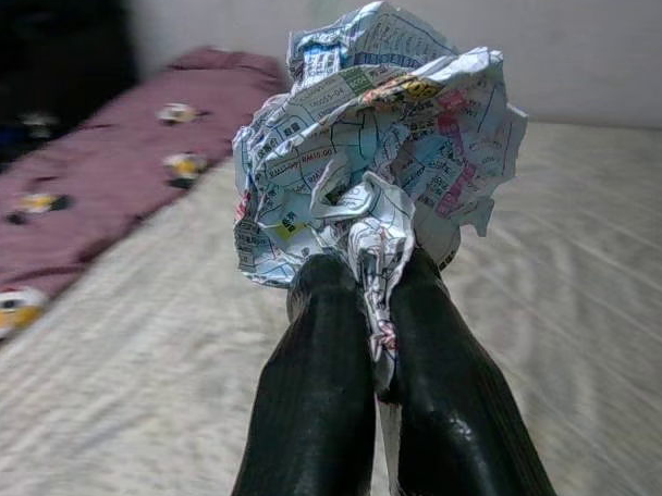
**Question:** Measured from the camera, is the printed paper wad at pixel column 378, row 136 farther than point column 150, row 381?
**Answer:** Nope

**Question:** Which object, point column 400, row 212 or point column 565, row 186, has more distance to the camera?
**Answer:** Point column 565, row 186

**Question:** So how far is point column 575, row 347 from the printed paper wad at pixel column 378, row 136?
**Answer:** About 52.8 cm

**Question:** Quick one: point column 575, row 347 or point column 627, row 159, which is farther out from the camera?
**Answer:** Point column 627, row 159

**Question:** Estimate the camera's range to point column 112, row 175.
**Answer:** About 90.4 cm

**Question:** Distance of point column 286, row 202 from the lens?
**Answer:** About 11.0 cm

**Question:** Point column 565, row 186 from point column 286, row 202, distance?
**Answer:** About 85.7 cm

